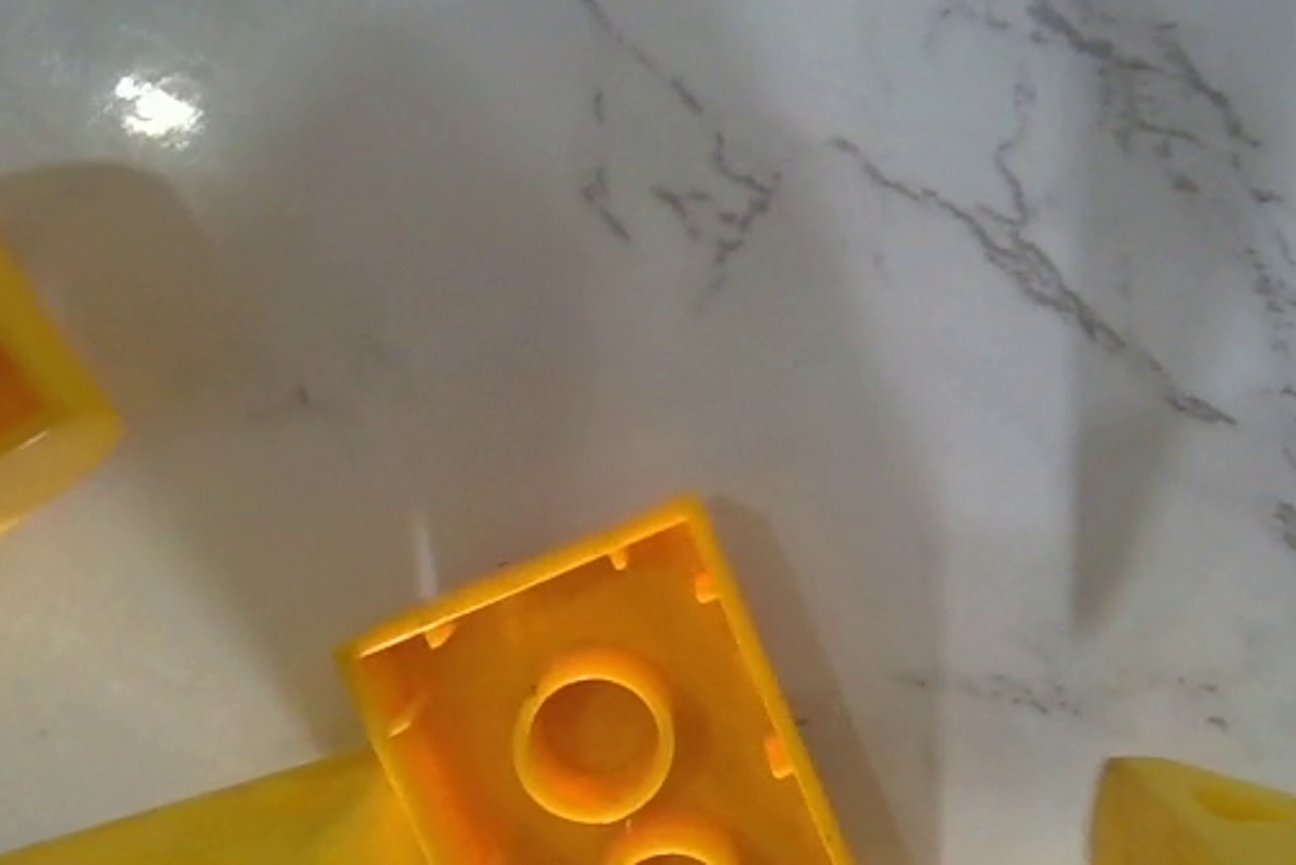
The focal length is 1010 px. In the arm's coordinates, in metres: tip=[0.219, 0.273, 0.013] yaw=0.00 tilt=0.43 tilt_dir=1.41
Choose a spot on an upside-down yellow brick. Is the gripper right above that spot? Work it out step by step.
Upside-down yellow brick: pixel (642, 796)
Where the gripper would land: (763, 806)
Error right in the picture ~ -0.011 m
Error up in the picture ~ 0.003 m
Picture right, in the arm's axes = (cos(yaw), sin(yaw)) = (cos(0.00), sin(0.00)) = (1.000, 0.000)
Picture up, in the arm's axes = (-sin(yaw), cos(yaw)) = (0.000, 1.000)
Move = error right * picture right + error up * picture up = -0.011 * (1.000, 0.000) + 0.003 * (0.000, 1.000) = (-0.011, 0.003) m
Target = tip + move = (0.219, 0.273) + (-0.011, 0.003) = (0.208, 0.276) m
Length of the move = sqrt((-0.011)**2 + 0.003**2) = 0.011 m
Lined up (within 0.02 m)? 0.011 < 0.02, so yes
